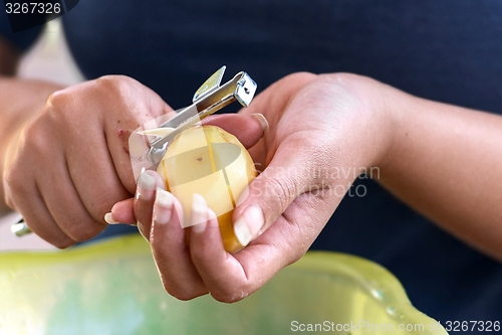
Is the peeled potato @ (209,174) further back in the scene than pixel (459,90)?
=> no
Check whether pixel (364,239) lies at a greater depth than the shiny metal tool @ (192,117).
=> yes
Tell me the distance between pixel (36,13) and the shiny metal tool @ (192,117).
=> Close to 211 mm.
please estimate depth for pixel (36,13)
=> Close to 554 mm.
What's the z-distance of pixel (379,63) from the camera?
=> Around 562 mm.
